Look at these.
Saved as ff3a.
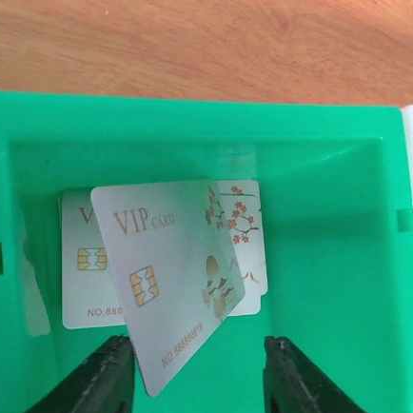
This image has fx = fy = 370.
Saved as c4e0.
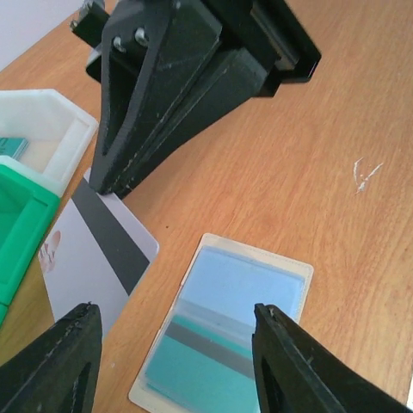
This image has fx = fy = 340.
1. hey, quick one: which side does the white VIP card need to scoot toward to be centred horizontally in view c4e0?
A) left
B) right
B
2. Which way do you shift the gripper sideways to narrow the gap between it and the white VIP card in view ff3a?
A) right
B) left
B
